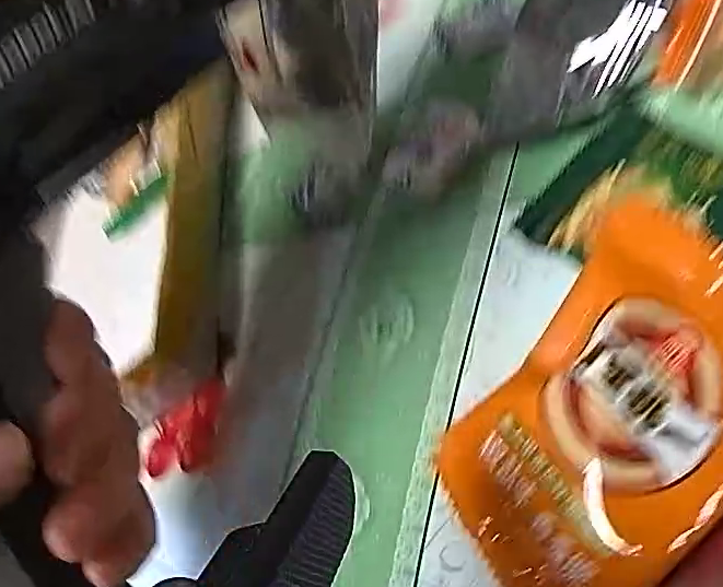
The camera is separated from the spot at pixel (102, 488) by 158 mm.
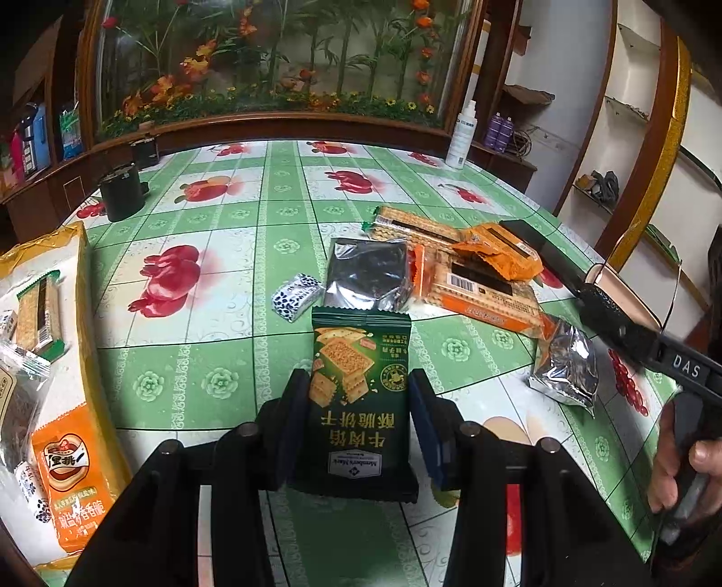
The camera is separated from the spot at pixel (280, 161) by 408 mm.
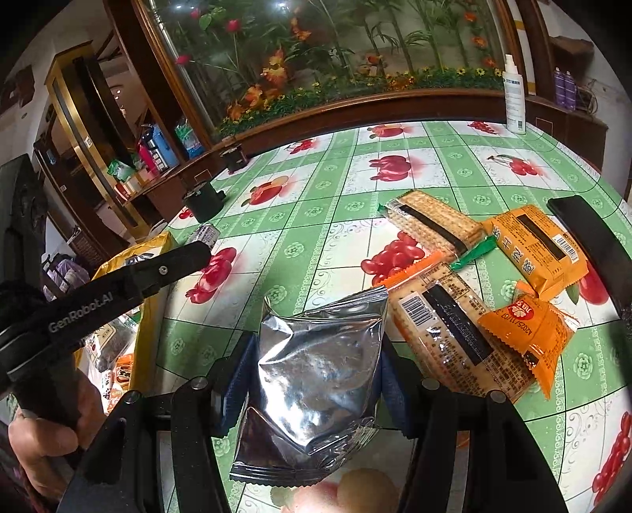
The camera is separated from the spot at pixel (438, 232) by 176 mm.
